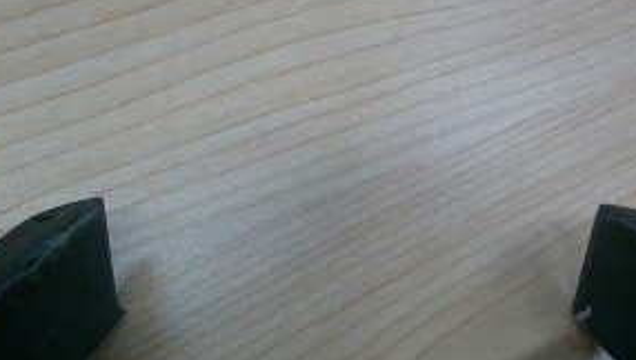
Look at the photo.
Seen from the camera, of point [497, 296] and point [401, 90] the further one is point [401, 90].
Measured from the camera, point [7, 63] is five inches away.
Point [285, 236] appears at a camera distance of four inches.
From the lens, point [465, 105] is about five inches away.
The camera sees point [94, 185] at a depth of four inches.
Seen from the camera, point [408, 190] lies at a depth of four inches.
